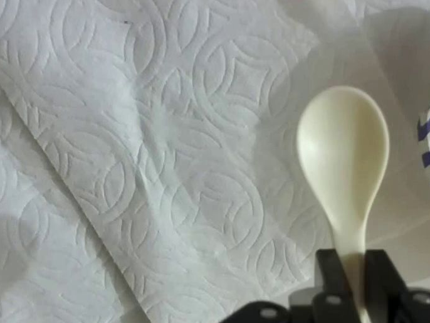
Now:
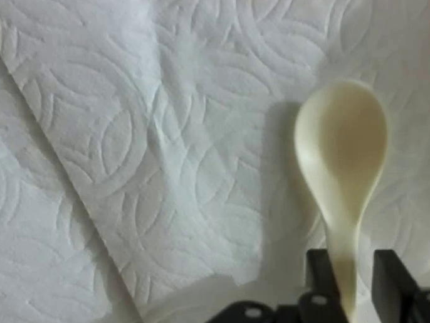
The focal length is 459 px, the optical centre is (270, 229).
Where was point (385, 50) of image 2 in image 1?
[301, 113]
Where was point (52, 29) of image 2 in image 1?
[63, 107]
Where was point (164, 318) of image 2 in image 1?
[155, 304]
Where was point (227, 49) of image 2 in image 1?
[188, 116]
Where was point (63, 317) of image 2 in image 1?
[85, 304]
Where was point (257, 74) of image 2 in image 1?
[211, 134]
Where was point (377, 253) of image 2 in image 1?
moved
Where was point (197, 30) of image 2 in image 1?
[165, 104]
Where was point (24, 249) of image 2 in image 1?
[55, 259]
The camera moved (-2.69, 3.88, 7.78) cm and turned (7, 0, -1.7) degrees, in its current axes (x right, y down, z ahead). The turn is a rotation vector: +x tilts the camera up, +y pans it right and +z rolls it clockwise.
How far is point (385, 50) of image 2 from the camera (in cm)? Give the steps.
Same point in image 1: (301, 113)
Lens distortion: small
Corrected for the turn = (301, 113) rotated by (-7, 0, 1.7) degrees = (303, 172)
Disparity in y = 172 − 50 = 122 px
Pixels from centre = 172 − 229 = -57 px
Depth = (focal length × move down − pixels from centre × move ahead) / disparity = (459 × 3.88 − (-57) × 7.78) / 122 = (1780.92 − (-443.46)) / 122 = 2224.38 / 122 = 18.2 cm
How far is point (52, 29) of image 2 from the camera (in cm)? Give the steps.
Same point in image 1: (63, 107)
Lens distortion: small
Corrected for the turn = (63, 107) rotated by (-7, 0, 1.7) degrees = (71, 160)
Disparity in y = 160 − 29 = 131 px
Pixels from centre = 160 − 229 = -69 px
Depth = (focal length × move down − pixels from centre × move ahead) / disparity = (459 × 3.88 − (-69) × 7.78) / 131 = (1780.92 − (-536.82)) / 131 = 2317.74 / 131 = 17.7 cm
